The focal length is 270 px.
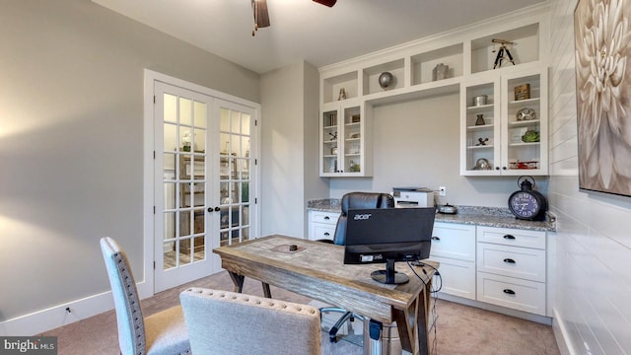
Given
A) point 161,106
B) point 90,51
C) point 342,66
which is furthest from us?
point 342,66

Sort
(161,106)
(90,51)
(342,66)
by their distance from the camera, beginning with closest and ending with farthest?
(90,51), (161,106), (342,66)

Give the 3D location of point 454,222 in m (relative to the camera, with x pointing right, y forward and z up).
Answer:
(1.38, 2.65, -0.45)

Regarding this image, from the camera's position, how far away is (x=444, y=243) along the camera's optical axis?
273 cm

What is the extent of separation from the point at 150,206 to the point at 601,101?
11.4 feet

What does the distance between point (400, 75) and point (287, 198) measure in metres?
2.29

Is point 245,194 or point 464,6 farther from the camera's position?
point 245,194

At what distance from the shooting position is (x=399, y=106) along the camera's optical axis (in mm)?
3592

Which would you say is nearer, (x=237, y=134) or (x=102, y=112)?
(x=102, y=112)

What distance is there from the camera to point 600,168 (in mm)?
1102

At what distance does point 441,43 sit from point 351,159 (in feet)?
5.85

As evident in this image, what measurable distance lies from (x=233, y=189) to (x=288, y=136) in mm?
1082

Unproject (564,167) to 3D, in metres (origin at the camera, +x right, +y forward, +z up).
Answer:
(1.78, 1.91, 0.07)

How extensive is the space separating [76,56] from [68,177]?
108cm

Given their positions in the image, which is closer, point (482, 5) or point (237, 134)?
point (482, 5)

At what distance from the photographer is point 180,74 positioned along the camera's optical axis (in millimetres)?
3125

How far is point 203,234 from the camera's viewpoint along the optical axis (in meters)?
3.37

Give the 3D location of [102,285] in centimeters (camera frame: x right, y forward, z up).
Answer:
(-202, 252, -102)

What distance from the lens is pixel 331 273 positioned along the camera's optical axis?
1.54 metres

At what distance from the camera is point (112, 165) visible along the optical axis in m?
2.59

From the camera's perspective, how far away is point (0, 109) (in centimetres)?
202

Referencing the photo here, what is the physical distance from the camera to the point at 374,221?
135 cm

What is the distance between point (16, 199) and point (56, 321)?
1063mm
